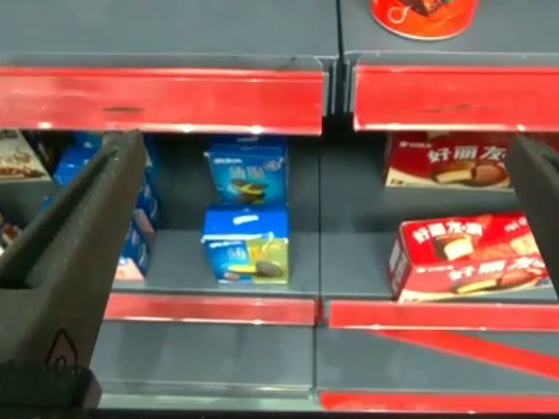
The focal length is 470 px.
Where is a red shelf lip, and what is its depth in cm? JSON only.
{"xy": [148, 98], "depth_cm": 28.9}
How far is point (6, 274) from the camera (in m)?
0.079
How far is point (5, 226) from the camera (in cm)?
60.1
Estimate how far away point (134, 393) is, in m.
0.954
